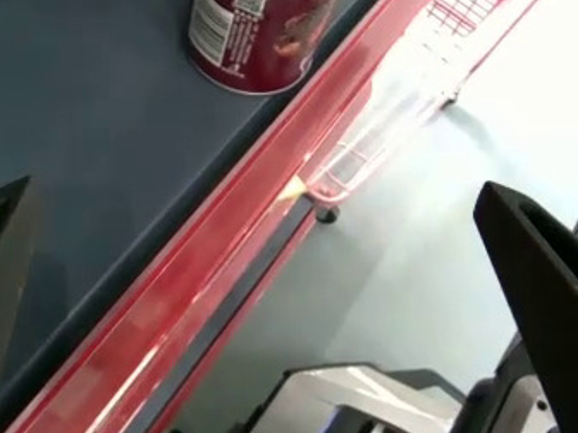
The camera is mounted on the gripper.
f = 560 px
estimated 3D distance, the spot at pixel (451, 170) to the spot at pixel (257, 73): 1.351 m.
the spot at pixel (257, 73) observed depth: 0.259 m.
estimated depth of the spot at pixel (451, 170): 1.537 m.
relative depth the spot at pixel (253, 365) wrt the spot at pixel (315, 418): 0.213 m.
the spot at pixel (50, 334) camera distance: 0.197 m.
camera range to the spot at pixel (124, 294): 0.212 m.
